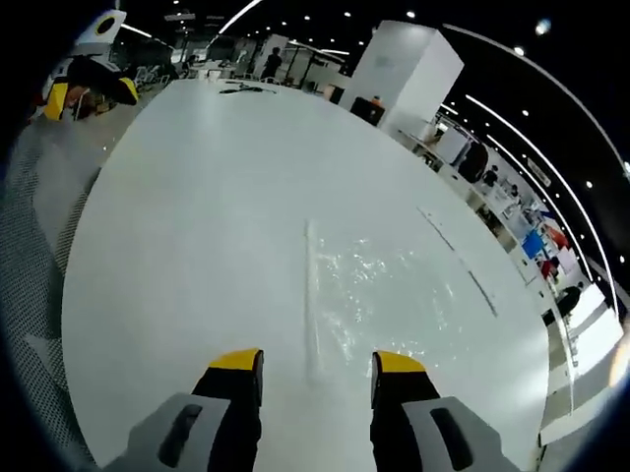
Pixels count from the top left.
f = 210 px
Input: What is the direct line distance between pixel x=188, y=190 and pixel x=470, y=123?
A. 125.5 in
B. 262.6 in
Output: B
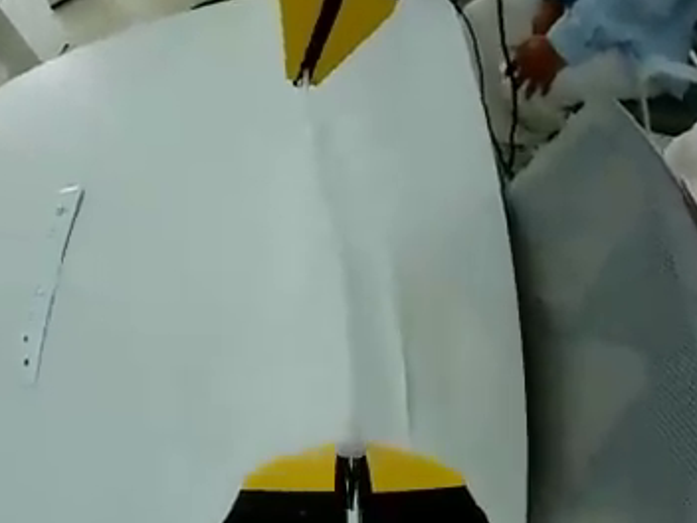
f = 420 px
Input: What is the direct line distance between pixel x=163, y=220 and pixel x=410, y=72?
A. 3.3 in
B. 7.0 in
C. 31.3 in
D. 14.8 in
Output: D
